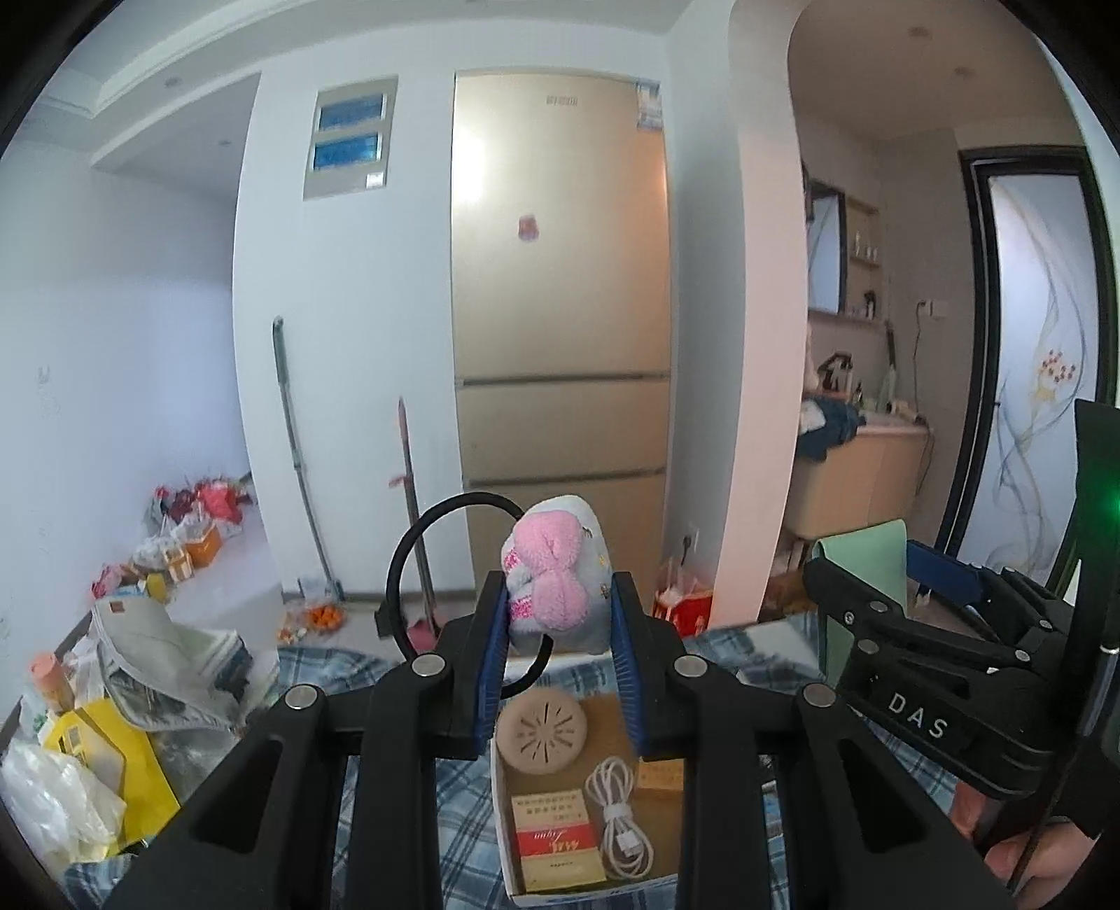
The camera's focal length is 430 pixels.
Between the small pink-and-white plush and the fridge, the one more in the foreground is the small pink-and-white plush.
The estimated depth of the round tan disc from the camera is 312 mm.
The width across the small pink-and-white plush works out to 28 mm.
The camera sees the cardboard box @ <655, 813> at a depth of 259 mm.
